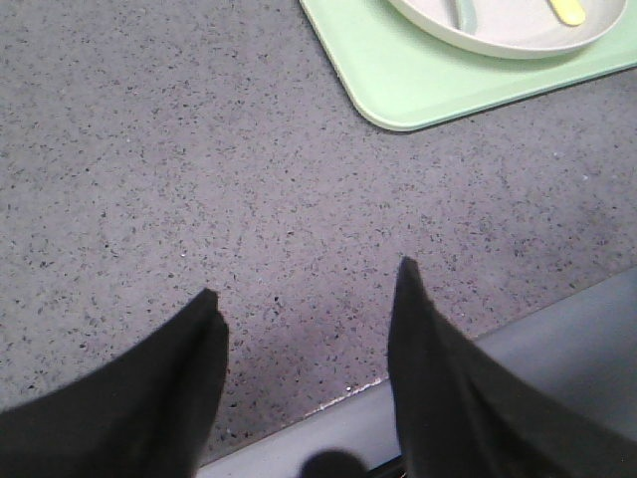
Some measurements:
Input: Find the depth of the spot at <160, 197>. Tell me briefly.
Output: About 11.7 inches from the camera.
Input: Find the depth of the spot at <386, 121>. Tell me briefly.
Output: About 13.1 inches from the camera.
Input: Find the depth of the spot at <9, 212>. Tell me briefly.
Output: About 11.0 inches from the camera.
